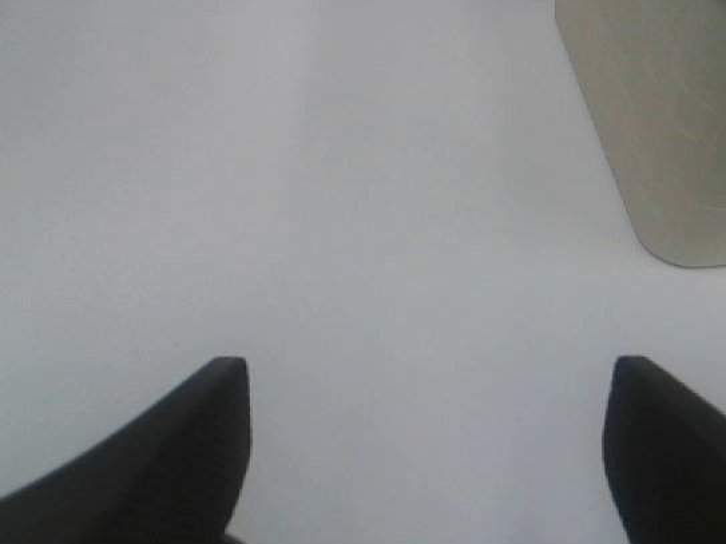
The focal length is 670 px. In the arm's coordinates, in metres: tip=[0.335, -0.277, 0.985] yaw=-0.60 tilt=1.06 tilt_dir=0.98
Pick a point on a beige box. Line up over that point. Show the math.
Beige box: at (695, 108)
Going straight down, the gripper lands: below the picture
Gap right in the picture ≈ 0.137 m
Gap up in the picture ≈ 0.210 m
Picture right, in the arm's axes = (cos(yaw), sin(yaw)) = (cos(-0.60), sin(-0.60)) = (0.825, -0.565)
Picture up, in the arm's axes = (-sin(yaw), cos(yaw)) = (0.565, 0.825)
Move = gap right · picture right + gap up · picture up = 0.137 · (0.825, -0.565) + 0.210 · (0.565, 0.825) = (0.232, 0.096) m
Target = tip + move = (0.335, -0.277) + (0.232, 0.096) = (0.567, -0.181) m
Distance to move = √(0.232² + 0.096²) = 0.251 m
Lined up already (within 0.02 m)? 0.251 ≥ 0.02, so no
